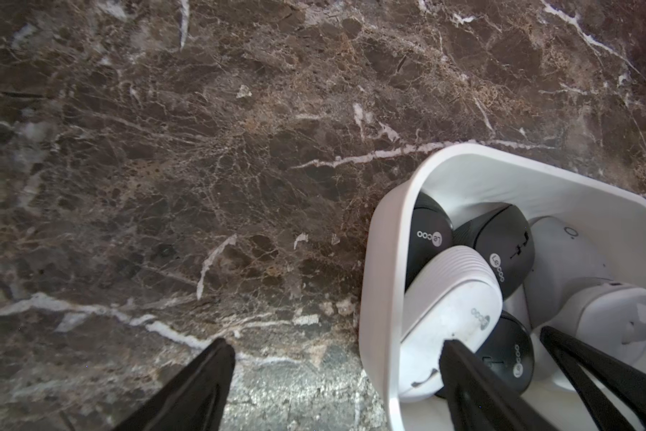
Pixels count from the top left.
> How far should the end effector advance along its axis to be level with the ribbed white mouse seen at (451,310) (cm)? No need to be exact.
~3 cm
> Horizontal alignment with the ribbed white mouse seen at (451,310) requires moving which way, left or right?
Right
